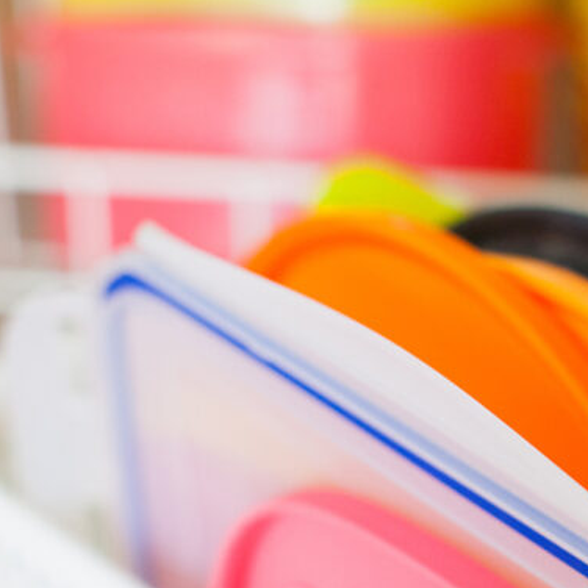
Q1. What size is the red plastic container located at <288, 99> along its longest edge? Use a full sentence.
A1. Measured along its longest side, the red plastic container located at <288, 99> is about 0.150 metres.

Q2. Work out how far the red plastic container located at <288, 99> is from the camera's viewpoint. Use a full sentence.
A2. The red plastic container located at <288, 99> appears at a camera distance of 0.626 metres.

